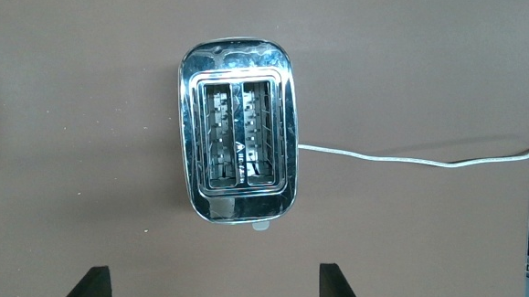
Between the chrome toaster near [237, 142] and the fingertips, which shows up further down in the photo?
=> The fingertips are further down in the photo.
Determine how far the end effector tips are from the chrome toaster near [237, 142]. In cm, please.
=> About 31.3cm straight-line.
